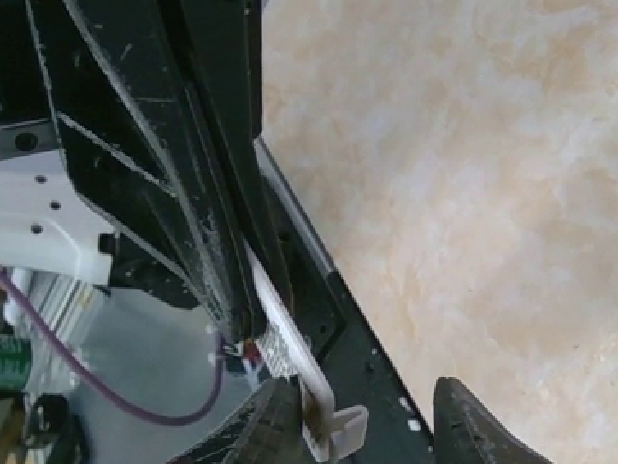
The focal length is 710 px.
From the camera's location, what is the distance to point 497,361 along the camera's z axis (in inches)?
15.54

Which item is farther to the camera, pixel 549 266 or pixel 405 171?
pixel 405 171

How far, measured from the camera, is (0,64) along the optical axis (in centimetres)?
19.1

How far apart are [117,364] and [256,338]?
2.262 ft

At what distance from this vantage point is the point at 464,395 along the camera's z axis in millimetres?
124

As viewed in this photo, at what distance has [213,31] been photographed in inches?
6.60

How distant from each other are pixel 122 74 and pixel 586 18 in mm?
320

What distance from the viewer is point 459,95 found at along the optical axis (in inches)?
18.43

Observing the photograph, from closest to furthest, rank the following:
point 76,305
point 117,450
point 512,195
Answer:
point 512,195, point 117,450, point 76,305

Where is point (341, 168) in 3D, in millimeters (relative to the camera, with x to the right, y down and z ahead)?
(27, -49, 558)

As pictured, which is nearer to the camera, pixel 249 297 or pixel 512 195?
pixel 249 297

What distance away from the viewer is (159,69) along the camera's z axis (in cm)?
16.1

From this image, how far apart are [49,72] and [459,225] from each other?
310mm

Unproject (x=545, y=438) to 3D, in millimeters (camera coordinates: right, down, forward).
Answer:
(126, 109, 358)

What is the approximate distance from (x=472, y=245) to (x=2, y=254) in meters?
0.297

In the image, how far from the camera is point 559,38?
410 mm

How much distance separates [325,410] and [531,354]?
0.261 metres

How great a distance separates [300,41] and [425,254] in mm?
273

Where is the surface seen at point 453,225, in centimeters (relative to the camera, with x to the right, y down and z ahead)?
(9.2, -0.4, 44.6)

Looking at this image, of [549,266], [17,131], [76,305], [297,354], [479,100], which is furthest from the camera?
[76,305]

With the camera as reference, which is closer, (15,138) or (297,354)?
(297,354)

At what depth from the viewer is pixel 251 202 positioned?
167 millimetres

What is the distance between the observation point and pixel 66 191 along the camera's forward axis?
1.570ft
